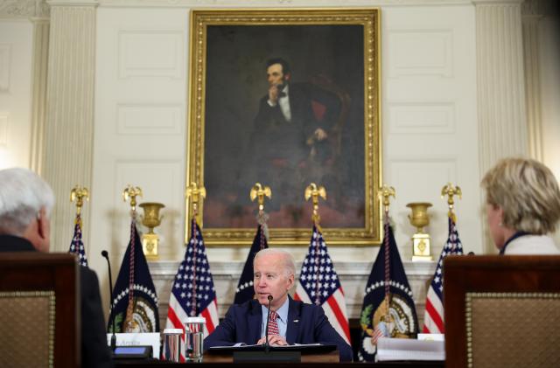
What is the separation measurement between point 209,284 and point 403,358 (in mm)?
3848

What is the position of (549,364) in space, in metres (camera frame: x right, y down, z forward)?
(0.75, 0.50, 2.27)

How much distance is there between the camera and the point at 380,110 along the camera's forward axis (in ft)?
23.8

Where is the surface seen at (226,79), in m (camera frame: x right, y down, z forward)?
(-0.49, -0.95, 7.41)

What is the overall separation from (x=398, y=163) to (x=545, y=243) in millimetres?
4585

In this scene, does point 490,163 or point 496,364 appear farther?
point 490,163

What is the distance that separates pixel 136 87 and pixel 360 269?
2614mm

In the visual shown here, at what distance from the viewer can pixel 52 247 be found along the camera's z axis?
7.12m

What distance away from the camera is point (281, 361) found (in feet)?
9.79

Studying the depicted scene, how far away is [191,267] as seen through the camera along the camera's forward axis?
6664 mm

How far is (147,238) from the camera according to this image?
22.8 feet

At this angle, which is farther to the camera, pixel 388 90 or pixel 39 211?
pixel 388 90

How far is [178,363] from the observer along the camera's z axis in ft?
9.27

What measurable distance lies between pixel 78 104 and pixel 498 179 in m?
5.38

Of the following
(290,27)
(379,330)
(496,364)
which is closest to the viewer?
(496,364)

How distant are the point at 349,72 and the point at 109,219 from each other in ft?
8.25

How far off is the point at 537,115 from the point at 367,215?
1.86 m

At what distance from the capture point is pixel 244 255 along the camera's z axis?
7117 millimetres

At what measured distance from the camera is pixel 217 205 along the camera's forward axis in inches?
283

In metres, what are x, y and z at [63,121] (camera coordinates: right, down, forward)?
(-1.95, -0.56, 7.36)

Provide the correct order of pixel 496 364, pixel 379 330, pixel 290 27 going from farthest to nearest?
1. pixel 290 27
2. pixel 379 330
3. pixel 496 364

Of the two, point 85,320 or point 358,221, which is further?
point 358,221

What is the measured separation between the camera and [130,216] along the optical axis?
7180mm
